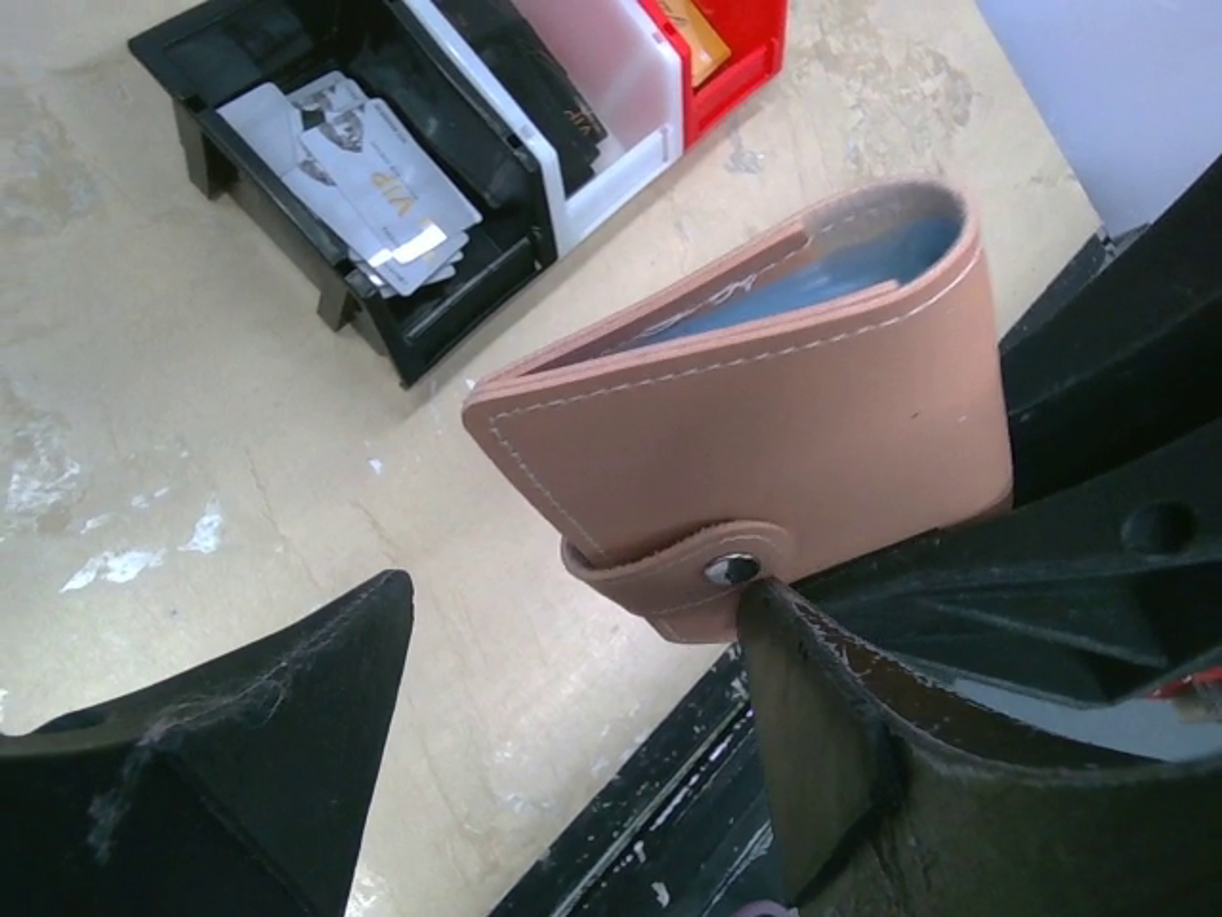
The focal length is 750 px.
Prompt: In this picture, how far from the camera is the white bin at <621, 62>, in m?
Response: 0.445 m.

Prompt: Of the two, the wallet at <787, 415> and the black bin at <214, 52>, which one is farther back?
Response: The black bin.

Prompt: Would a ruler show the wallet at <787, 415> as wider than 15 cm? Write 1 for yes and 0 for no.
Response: 0

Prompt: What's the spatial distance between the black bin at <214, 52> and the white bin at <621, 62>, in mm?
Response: 222 mm.

